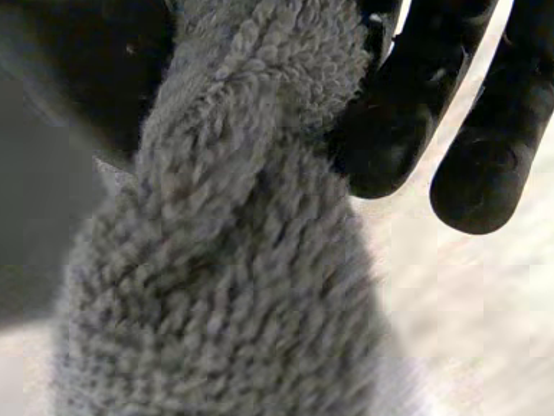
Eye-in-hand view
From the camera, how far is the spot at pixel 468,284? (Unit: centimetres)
55

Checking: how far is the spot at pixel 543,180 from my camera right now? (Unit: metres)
0.57

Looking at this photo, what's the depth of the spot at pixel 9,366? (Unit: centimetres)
64

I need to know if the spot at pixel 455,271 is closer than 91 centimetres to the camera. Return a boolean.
True

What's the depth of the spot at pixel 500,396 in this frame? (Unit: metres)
0.51

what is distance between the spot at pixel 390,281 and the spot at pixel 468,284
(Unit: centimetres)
8

